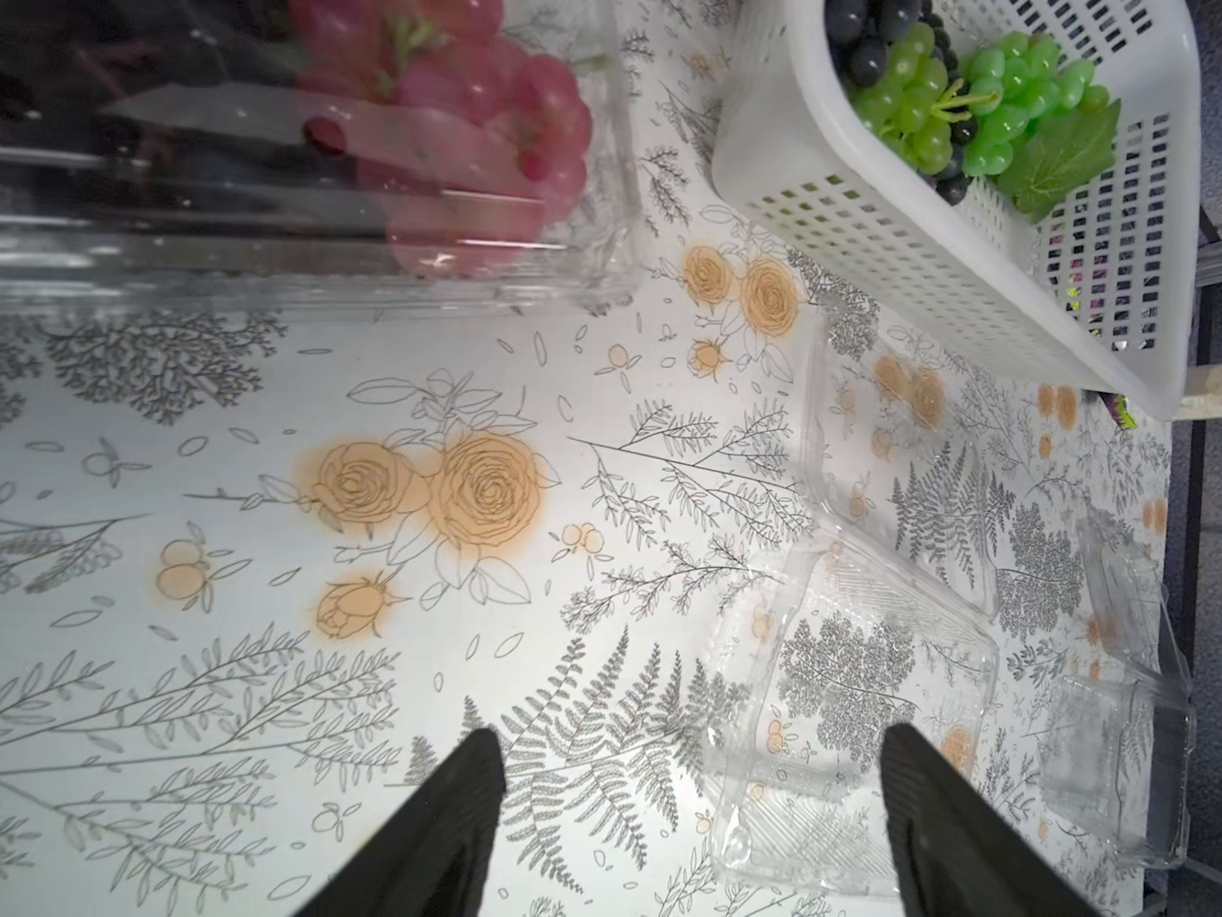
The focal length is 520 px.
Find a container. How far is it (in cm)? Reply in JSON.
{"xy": [858, 647], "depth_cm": 31.1}
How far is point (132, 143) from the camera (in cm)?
10.9
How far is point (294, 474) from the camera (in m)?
0.17
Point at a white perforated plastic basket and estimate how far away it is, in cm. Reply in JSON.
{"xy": [817, 179], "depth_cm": 20.0}
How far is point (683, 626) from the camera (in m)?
0.24
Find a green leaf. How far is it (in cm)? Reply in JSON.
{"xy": [1067, 154], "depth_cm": 34.3}
